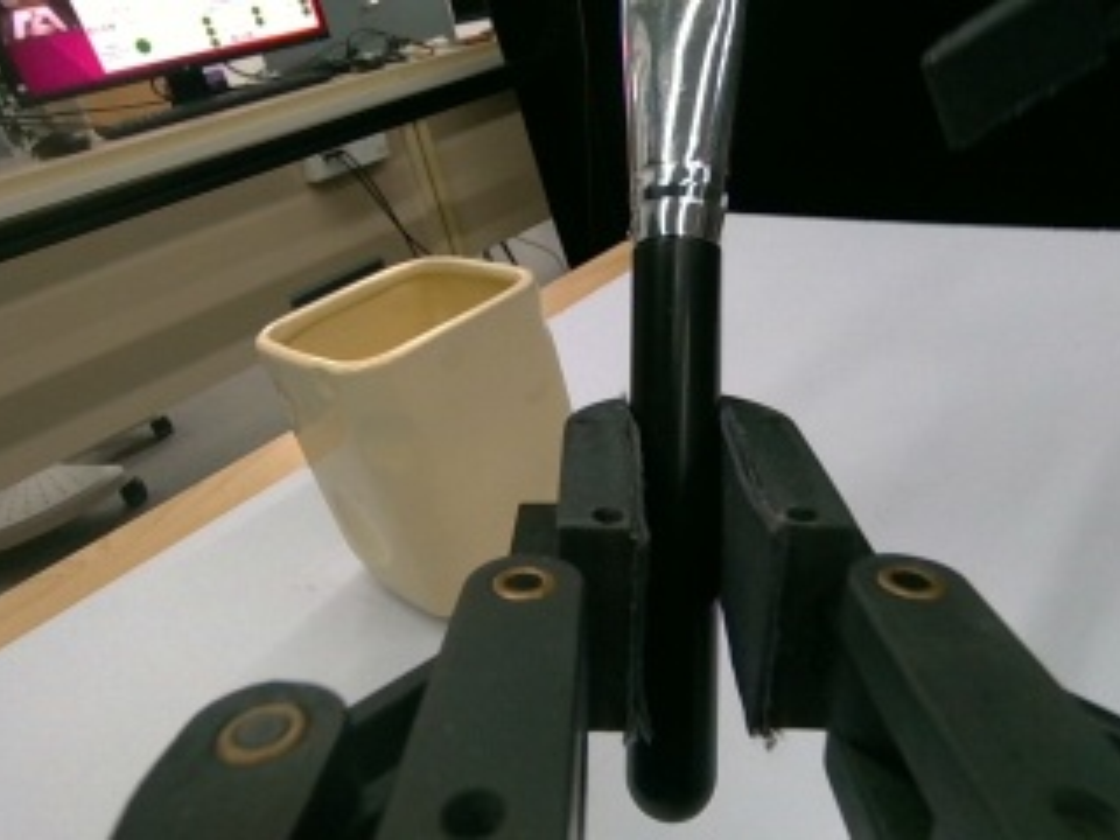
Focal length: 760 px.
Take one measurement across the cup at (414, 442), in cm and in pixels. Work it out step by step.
True span ≈ 9.7 cm
Opposite edges: (318, 487), (563, 374)
Apparent span = √((563 - 318)² + (487 - 374)²) = 270 px
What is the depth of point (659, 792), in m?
0.09
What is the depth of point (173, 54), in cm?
150.8
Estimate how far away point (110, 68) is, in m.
1.46
